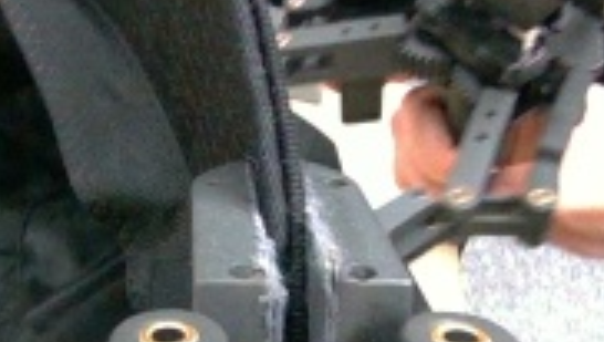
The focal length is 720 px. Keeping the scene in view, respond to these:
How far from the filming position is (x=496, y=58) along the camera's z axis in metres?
0.245

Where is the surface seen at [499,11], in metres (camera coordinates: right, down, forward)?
(0.065, -0.054, 0.254)

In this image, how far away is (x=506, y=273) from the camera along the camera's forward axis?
1.296 m

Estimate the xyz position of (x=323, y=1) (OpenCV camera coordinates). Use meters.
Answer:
(0.007, -0.066, 0.283)

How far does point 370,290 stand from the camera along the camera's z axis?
0.265 ft

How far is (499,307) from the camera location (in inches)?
48.80

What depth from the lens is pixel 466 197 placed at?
0.221 metres

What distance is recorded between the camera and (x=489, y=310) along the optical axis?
122.6 cm

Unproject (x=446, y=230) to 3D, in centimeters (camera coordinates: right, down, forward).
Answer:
(4.2, 1.8, 22.4)

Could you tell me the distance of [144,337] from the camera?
0.233 feet

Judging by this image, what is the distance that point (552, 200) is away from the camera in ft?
0.724

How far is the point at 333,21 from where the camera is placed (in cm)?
27.8
